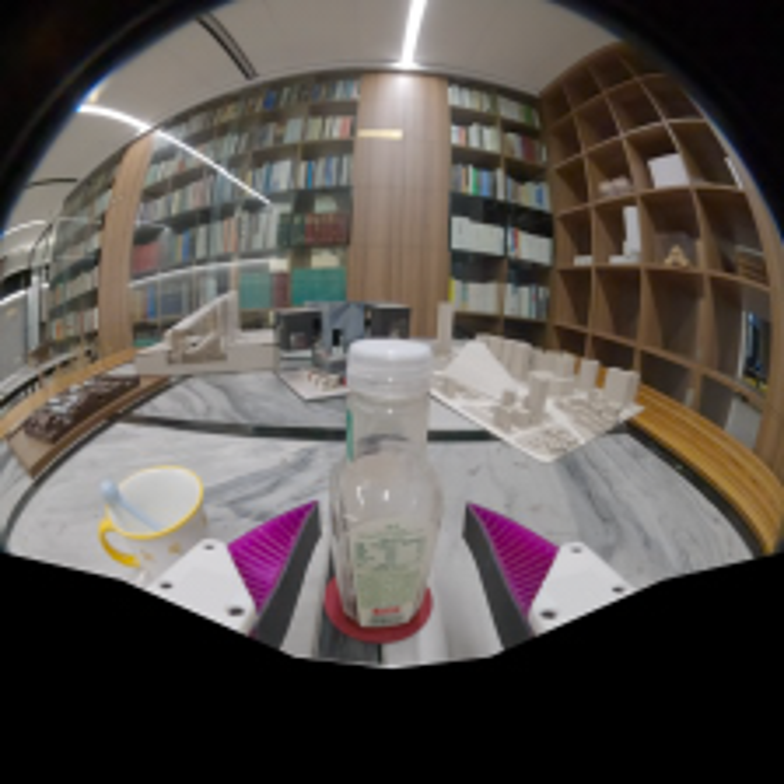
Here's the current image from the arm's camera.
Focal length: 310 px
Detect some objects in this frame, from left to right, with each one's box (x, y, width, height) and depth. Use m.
- white yellow mug: [98, 466, 108, 118], 0.210 m
- white architectural model: [136, 290, 144, 84], 0.820 m
- white architectural model: [276, 368, 74, 34], 0.755 m
- red round coaster: [326, 578, 108, 66], 0.174 m
- clear plastic bottle: [329, 340, 115, 286], 0.143 m
- white architectural model: [434, 336, 206, 126], 0.563 m
- wooden bookshelf: [448, 80, 130, 263], 1.997 m

